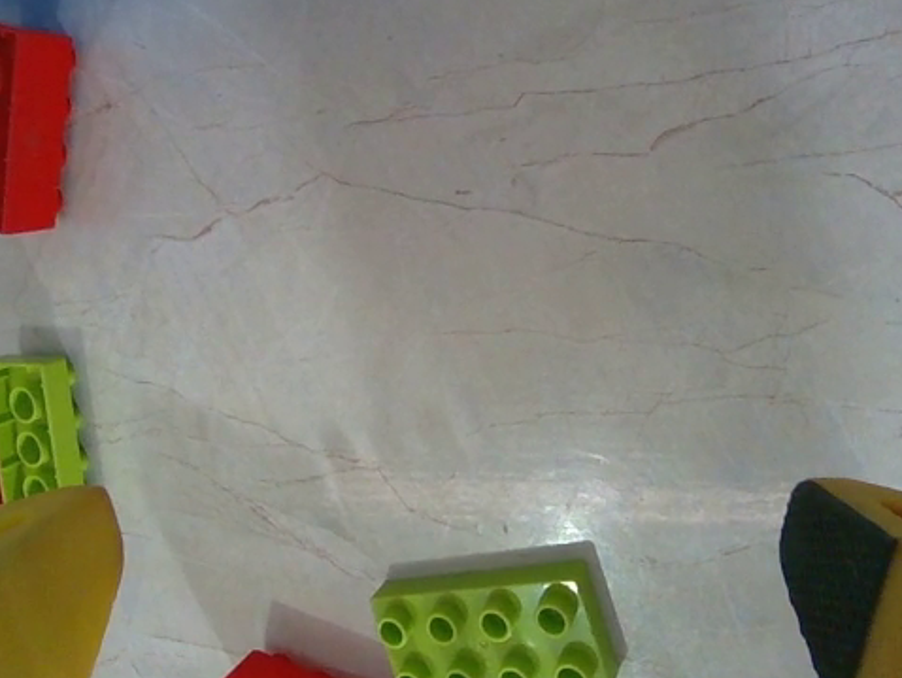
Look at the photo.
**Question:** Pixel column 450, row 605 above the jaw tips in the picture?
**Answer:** no

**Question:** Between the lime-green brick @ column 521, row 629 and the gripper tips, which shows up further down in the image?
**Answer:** the lime-green brick @ column 521, row 629

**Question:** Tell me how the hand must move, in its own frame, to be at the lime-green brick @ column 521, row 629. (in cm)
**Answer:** 2.0 cm right, then 10.5 cm down, then 6.2 cm forward

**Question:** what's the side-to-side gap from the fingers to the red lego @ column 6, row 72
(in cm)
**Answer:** 13.6 cm left

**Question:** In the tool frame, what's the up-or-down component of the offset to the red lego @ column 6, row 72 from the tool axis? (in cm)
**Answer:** 2.0 cm up

